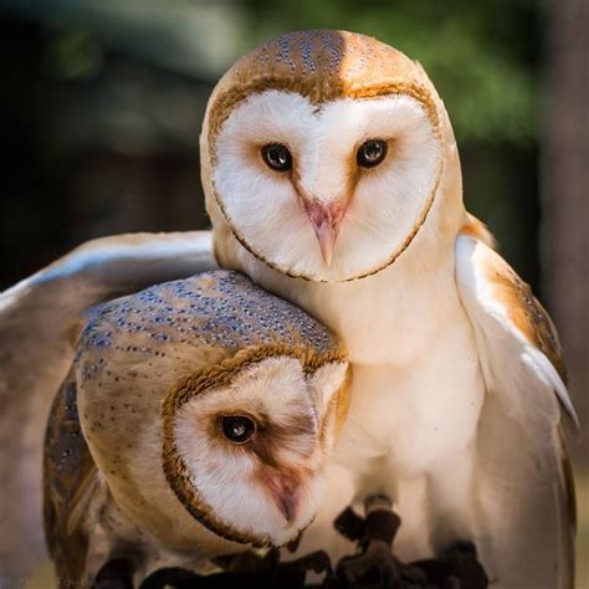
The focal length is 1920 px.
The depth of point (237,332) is 73.0 cm.
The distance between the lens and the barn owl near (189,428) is 72.8 cm.
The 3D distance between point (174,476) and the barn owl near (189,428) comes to 2.2 cm.
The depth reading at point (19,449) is 90.8 cm.
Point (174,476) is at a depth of 73.6 cm.
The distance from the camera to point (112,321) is 75.2 cm.
